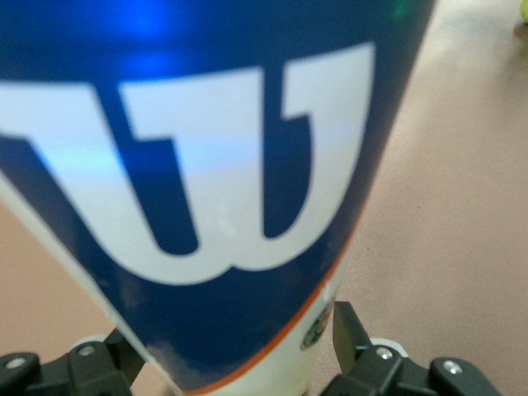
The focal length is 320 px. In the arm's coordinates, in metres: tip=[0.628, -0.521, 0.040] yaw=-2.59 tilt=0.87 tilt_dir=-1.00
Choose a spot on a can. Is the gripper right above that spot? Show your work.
Can: pixel (191, 144)
Going straight down, the gripper lands at: (251, 348)
Gap right in the image ≈ 0.001 m
Gap up in the image ≈ -0.025 m (measured parallel to the ground, though from here the point appears above the landing spot)
Image right, in the arm's axes = (cos(yaw), sin(yaw)) = (cos(-2.59), sin(-2.59)) = (-0.852, -0.524)
Image up, in the arm's axes = (-sin(yaw), cos(yaw)) = (0.524, -0.852)
Move = gap right × image right + gap up × image up = 0.001 × (-0.852, -0.524) + (-0.025) × (0.524, -0.852) = (-0.014, 0.021) m
New position = tip + move = (0.628, -0.521) + (-0.014, 0.021) = (0.614, -0.500) m
Distance to move = √((-0.014)² + 0.021²) = 0.025 m
Lined up (within 0.02 m)? 0.025 ≥ 0.02, so no
